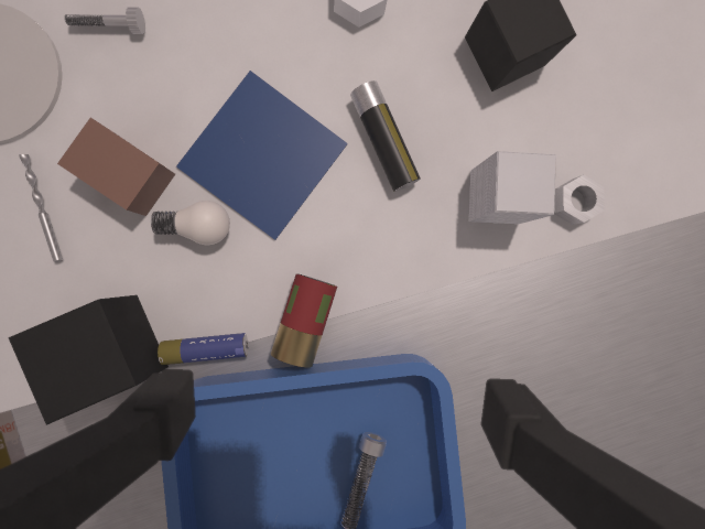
> So how far is the surface at (236, 155) from the tray at (317, 449)? [cm]
18.8 cm
> What's the depth of the tray at (317, 449) in this frame? [cm]
27.7 cm
> Straight-line distance, the battery at (303, 321) to the bolt at (362, 477)? [cm]
10.1 cm
> Where along the depth axis is the bolt at (362, 477), counting from the camera? [cm]
26.7 cm
> Say which is nearer to the lens: the surface at (605, 142) or the bulb at (194, 223).
The bulb at (194, 223)
> Tell me how far into the scene the battery at (303, 321) sits, measured from the camera. [cm]
25.5 cm
> Compare the depth of the surface at (252, 321) and the block at (512, 187); which is closer to the camera?
The block at (512, 187)
> What's the distance from my viewpoint to the surface at (372, 202)? [cm]
28.4 cm
